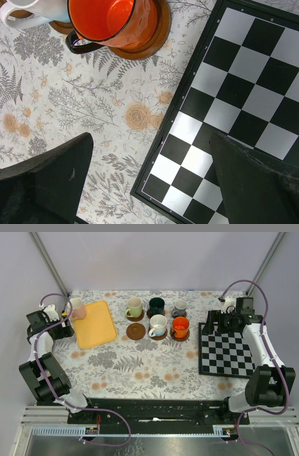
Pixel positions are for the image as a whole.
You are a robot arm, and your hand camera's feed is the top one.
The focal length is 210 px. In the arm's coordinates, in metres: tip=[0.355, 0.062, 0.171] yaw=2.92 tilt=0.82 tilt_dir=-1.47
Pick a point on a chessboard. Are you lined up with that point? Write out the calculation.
Chessboard: pixel (279, 89)
Going straight down, the gripper lands at: (187, 113)
Offset right in the picture ≈ 0.110 m
Offset up in the picture ≈ 0.032 m
Picture right, in the arm's axes = (cos(yaw), sin(yaw)) = (cos(2.92), sin(2.92)) = (-0.976, 0.220)
Picture up, in the arm's axes = (-sin(yaw), cos(yaw)) = (-0.220, -0.976)
Move = offset right * picture right + offset up * picture up = 0.110 * (-0.976, 0.220) + 0.032 * (-0.220, -0.976) = (-0.114, -0.007) m
Target = tip + move = (0.355, 0.062) + (-0.114, -0.007) = (0.241, 0.055) m
Length of the move = sqrt((-0.114)^2 + (-0.007)^2) = 0.114 m
Lined up (within 0.02 m)? 0.114 >= 0.02, so no
